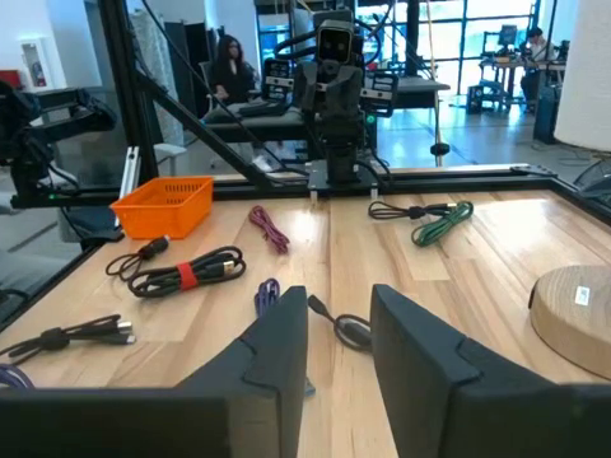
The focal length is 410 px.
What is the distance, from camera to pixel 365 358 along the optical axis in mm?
349

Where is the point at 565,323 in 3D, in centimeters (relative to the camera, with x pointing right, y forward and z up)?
(20.9, 33.0, -7.6)

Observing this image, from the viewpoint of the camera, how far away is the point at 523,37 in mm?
4316

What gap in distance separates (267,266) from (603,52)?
14.99 inches

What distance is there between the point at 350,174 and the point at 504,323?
421mm

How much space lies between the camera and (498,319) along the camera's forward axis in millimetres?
388

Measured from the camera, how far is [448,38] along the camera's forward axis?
13.970ft

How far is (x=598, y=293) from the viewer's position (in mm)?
359

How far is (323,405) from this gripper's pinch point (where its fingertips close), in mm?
225

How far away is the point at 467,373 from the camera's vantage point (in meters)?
0.062

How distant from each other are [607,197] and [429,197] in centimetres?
26.2

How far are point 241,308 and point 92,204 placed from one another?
20.03 inches

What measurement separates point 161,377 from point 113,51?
1.831 ft

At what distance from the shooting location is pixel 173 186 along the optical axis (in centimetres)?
71.4

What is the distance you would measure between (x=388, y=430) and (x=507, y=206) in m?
0.491

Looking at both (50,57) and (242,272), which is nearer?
(242,272)

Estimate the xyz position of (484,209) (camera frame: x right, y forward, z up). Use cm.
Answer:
(28.4, 65.6, 3.1)

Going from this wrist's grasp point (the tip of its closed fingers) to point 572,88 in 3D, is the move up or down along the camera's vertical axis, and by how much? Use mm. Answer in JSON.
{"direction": "up", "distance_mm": 123}

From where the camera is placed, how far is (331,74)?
1.824 ft

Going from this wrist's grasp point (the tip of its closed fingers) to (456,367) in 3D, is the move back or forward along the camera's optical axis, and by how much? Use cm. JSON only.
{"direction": "back", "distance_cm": 4.5}

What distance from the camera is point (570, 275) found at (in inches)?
15.33

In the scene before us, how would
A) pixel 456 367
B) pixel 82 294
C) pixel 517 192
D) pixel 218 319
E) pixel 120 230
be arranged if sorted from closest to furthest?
pixel 456 367, pixel 218 319, pixel 82 294, pixel 120 230, pixel 517 192

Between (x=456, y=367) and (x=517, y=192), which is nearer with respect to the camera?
(x=456, y=367)

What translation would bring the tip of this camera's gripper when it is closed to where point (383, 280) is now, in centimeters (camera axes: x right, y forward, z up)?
(7.8, 35.7, -3.9)

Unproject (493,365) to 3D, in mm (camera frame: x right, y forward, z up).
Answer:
(30, 65, -22)

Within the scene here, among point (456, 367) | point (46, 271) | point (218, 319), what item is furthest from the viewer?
point (46, 271)

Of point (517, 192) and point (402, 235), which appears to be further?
point (517, 192)
